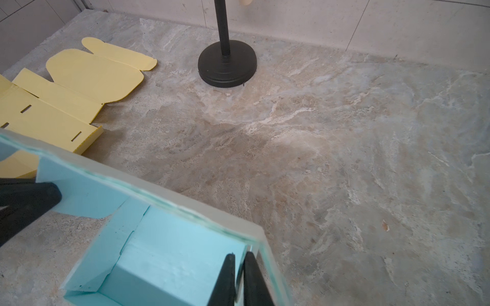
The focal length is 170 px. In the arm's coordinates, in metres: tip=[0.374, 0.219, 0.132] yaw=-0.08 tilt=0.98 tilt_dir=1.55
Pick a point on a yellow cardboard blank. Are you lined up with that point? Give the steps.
Yellow cardboard blank: at (75, 104)
Where the gripper would land if lowered straight down: (243, 266)
Gap right in the picture ≈ -0.303 m
Gap up in the picture ≈ 0.248 m
Picture right, in the arm's axes = (cos(yaw), sin(yaw)) = (cos(-0.08), sin(-0.08)) = (0.997, -0.080)
Picture up, in the arm's axes = (-sin(yaw), cos(yaw)) = (0.080, 0.997)
Move = gap right × picture right + gap up × picture up = -0.303 × (0.997, -0.080) + 0.248 × (0.080, 0.997) = (-0.282, 0.271) m
Target = tip + move = (0.374, 0.219) + (-0.282, 0.271) = (0.092, 0.490) m
Distance to move = √((-0.282)² + 0.271²) = 0.391 m
Lined up (within 0.02 m)? 0.391 ≥ 0.02, so no
